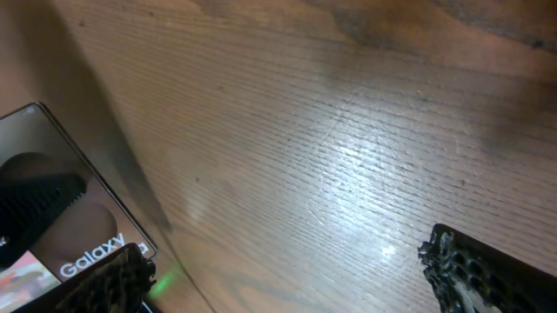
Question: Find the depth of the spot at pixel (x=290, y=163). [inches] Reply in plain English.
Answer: The depth of the spot at pixel (x=290, y=163) is 6.7in.

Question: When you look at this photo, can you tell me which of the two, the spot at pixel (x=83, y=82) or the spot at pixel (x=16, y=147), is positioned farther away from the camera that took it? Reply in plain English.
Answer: Of the spot at pixel (x=83, y=82) and the spot at pixel (x=16, y=147), the one with the larger depth is the spot at pixel (x=83, y=82).

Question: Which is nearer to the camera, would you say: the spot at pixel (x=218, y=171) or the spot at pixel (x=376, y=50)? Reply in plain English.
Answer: The spot at pixel (x=218, y=171) and the spot at pixel (x=376, y=50) differ in depth, and the closer of them is the spot at pixel (x=376, y=50).

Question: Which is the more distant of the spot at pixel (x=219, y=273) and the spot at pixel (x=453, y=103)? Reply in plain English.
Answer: In terms of distance to the camera, between the spot at pixel (x=219, y=273) and the spot at pixel (x=453, y=103) the larger belongs to the spot at pixel (x=219, y=273).

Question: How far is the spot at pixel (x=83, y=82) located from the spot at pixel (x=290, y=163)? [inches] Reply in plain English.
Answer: The spot at pixel (x=290, y=163) lies at a distance from the spot at pixel (x=83, y=82) of about 8.3in.

